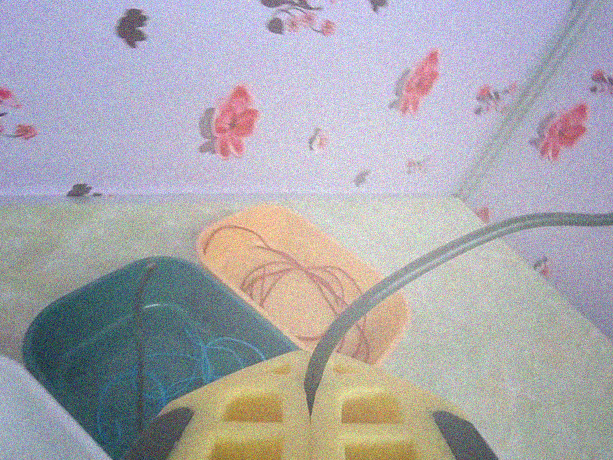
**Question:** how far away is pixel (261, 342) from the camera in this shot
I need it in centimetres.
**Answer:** 36.7cm

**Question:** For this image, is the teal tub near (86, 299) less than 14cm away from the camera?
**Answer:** No

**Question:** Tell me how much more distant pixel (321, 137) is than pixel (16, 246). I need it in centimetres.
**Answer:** 22.8cm

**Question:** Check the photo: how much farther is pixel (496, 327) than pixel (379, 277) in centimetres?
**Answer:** 9.6cm

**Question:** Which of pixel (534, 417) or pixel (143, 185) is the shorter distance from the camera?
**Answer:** Pixel (534, 417)

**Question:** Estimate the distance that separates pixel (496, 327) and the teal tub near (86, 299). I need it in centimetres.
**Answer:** 54.0cm

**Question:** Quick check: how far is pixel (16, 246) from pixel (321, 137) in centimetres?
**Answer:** 45.3cm

